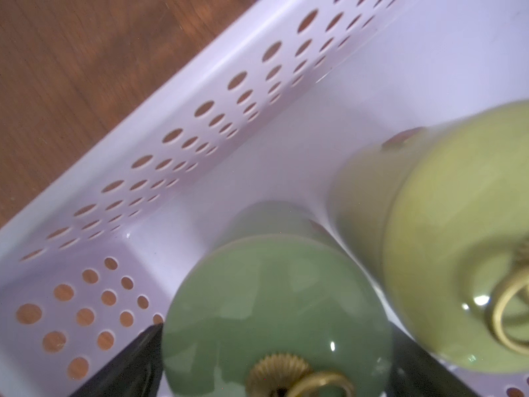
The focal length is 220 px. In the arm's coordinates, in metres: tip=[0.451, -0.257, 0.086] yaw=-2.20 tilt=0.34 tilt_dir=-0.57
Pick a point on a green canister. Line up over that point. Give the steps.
Green canister: pixel (269, 295)
Going straight down, the gripper lands at: (274, 266)
Offset right in the picture ~ -0.001 m
Offset up in the picture ~ 0.028 m (measured parallel to the ground, though from here the point appears below the landing spot)
Picture right, in the arm's axes = (cos(yaw), sin(yaw)) = (cos(-2.20), sin(-2.20)) = (-0.589, -0.808)
Picture up, in the arm's axes = (-sin(yaw), cos(yaw)) = (0.808, -0.589)
Move = offset right * picture right + offset up * picture up = -0.001 * (-0.589, -0.808) + 0.028 * (0.808, -0.589) = (0.023, -0.016) m
Goal = tip + move = (0.451, -0.257) + (0.023, -0.016) = (0.474, -0.273) m
Length of the move = sqrt(0.023**2 + (-0.016)**2) = 0.028 m
Lined up before moving (within 0.02 m)? 0.028 >= 0.02, so no
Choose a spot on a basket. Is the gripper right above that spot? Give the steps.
Basket: pixel (166, 137)
Going straight down, the gripper lands at: (274, 266)
Offset right in the picture ~ -0.041 m
Offset up in the picture ~ 0.074 m
Picture right, in the arm's axes = (cos(yaw), sin(yaw)) = (cos(-2.20), sin(-2.20)) = (-0.589, -0.808)
Picture up, in the arm's axes = (-sin(yaw), cos(yaw)) = (0.808, -0.589)
Move = offset right * picture right + offset up * picture up = -0.041 * (-0.589, -0.808) + 0.074 * (0.808, -0.589) = (0.084, -0.010) m
Goal = tip + move = (0.451, -0.257) + (0.084, -0.010) = (0.535, -0.267) m
Length of the move = sqrt(0.084**2 + (-0.010)**2) = 0.085 m
Lined up (within 0.02 m)? 0.085 >= 0.02, so no
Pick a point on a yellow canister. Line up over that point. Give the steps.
Yellow canister: pixel (475, 206)
Going straight down, the gripper lands at: (274, 266)
Offset right in the picture ~ 0.056 m
Offset up in the picture ~ 0.053 m
Picture right, in the arm's axes = (cos(yaw), sin(yaw)) = (cos(-2.20), sin(-2.20)) = (-0.589, -0.808)
Picture up, in the arm's axes = (-sin(yaw), cos(yaw)) = (0.808, -0.589)
Move = offset right * picture right + offset up * picture up = 0.056 * (-0.589, -0.808) + 0.053 * (0.808, -0.589) = (0.010, -0.076) m
Goal = tip + move = (0.451, -0.257) + (0.010, -0.076) = (0.461, -0.333) m
Length of the move = sqrt(0.010**2 + (-0.076)**2) = 0.077 m
Lined up before moving (within 0.02 m)? 0.077 >= 0.02, so no
